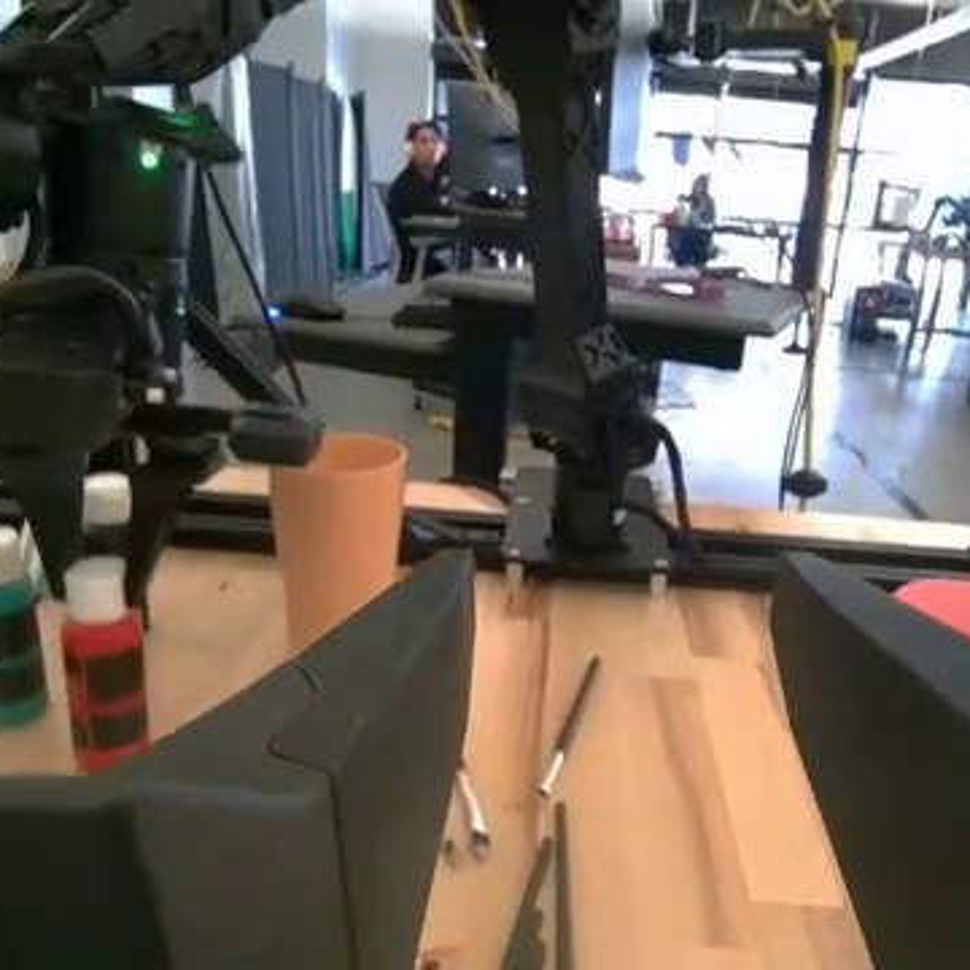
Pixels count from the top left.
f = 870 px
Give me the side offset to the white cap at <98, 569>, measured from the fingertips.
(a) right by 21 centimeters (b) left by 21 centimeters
b

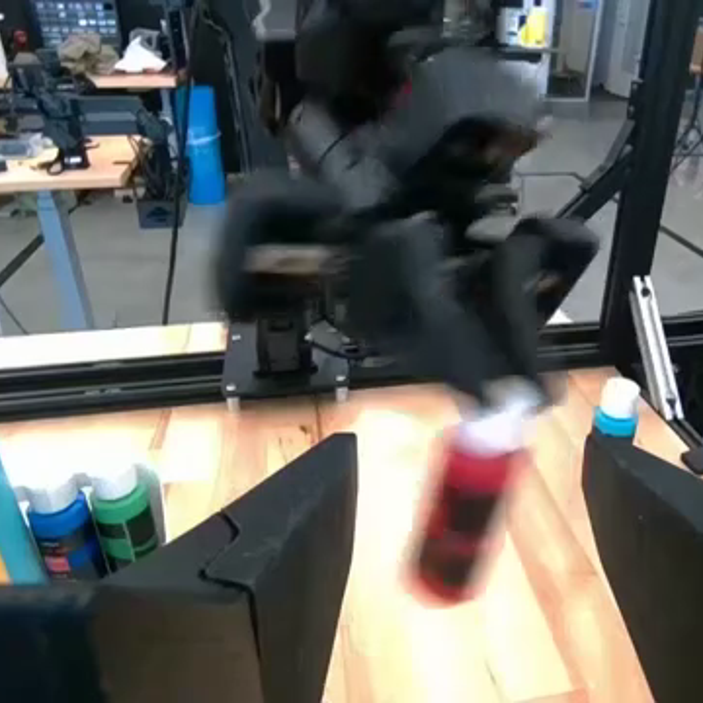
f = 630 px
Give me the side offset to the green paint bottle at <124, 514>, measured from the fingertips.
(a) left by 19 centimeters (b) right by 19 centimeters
a

